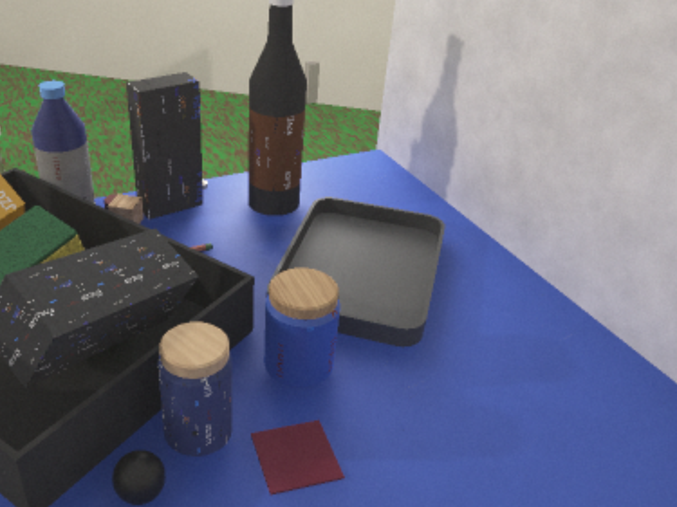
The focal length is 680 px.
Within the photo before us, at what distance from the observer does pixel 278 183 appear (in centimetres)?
93.1

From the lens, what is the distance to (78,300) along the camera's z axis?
0.546 m

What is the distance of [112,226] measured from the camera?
0.794 metres

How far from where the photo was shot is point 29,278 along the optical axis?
530 mm

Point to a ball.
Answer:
(138, 477)

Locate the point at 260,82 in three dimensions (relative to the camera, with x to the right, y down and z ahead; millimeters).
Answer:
(-100, -219, 859)

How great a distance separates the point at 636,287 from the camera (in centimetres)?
76.7

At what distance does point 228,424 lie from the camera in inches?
23.66

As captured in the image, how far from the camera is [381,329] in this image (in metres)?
0.744

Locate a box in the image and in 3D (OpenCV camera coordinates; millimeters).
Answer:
[83, 304], at (-213, 42, 547)

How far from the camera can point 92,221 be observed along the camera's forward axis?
0.811m

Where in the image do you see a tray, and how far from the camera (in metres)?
[370, 266], 0.871 metres

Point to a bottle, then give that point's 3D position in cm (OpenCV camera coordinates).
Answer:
(277, 114), at (-8.1, -18.1, 87.4)

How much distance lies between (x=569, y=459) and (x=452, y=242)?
0.361 meters

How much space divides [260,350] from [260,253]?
0.187 meters

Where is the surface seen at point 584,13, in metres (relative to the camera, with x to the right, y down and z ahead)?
(0.259, -0.256, 0.752)
